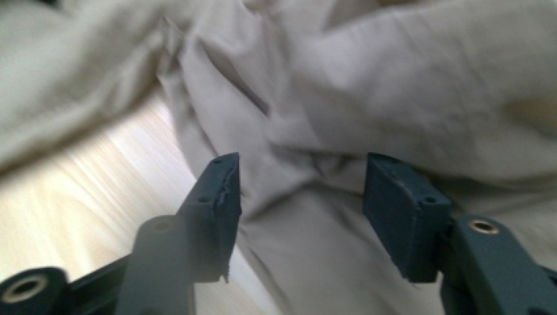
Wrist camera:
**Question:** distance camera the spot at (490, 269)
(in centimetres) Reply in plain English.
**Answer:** Depth: 5.5 centimetres.

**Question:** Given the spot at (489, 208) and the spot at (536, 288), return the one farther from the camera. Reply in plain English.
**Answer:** The spot at (489, 208) is more distant.

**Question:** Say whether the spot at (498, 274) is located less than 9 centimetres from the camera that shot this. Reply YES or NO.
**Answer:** YES.

